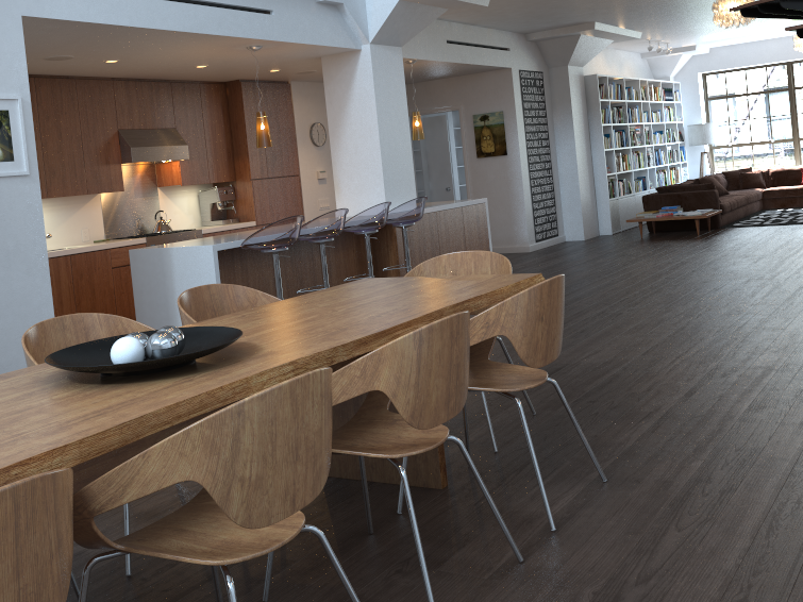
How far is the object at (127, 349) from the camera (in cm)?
281.1
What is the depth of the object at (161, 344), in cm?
283.7
